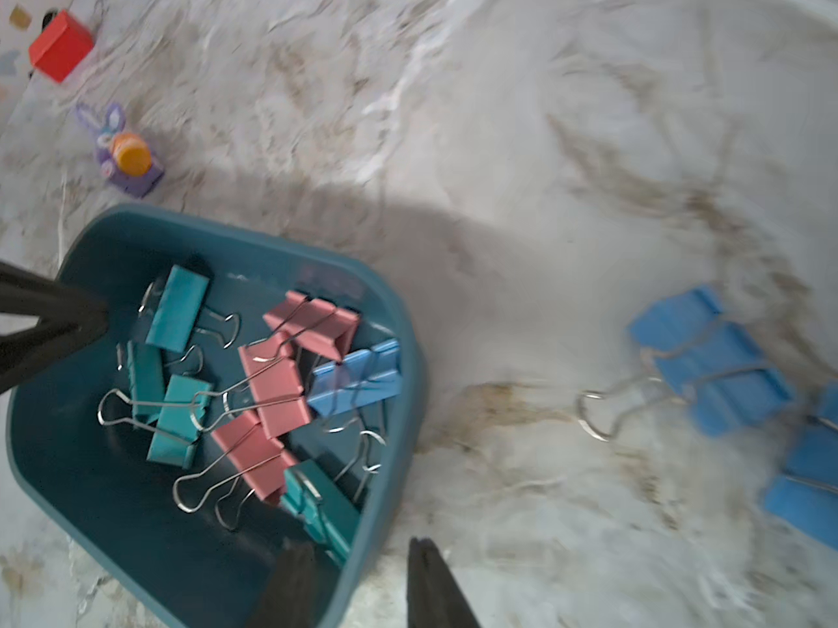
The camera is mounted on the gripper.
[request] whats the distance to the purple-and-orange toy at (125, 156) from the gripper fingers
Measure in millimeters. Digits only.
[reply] 336
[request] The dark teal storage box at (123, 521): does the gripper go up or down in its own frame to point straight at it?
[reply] down
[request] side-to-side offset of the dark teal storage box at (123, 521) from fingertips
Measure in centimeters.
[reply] left: 13.4
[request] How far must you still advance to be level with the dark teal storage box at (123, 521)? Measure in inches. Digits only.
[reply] 4.2
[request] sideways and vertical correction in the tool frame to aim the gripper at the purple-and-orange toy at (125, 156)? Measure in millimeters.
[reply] left: 180, then up: 39
